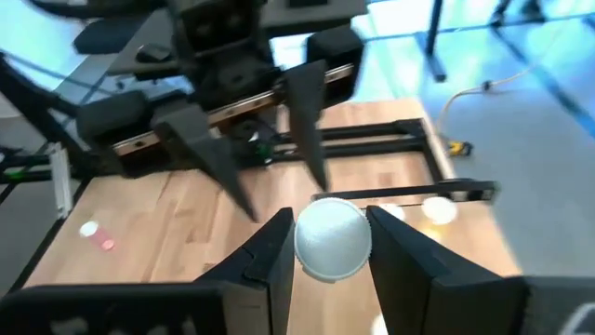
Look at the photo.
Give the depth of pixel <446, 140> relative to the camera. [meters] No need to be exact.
1.78 m
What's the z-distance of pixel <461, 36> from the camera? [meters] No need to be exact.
2.57 m
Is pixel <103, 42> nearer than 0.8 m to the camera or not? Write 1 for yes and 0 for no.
0
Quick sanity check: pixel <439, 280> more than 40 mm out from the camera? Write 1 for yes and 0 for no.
1
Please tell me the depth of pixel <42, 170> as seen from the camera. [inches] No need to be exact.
27 in
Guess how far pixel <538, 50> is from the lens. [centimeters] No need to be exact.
228 cm
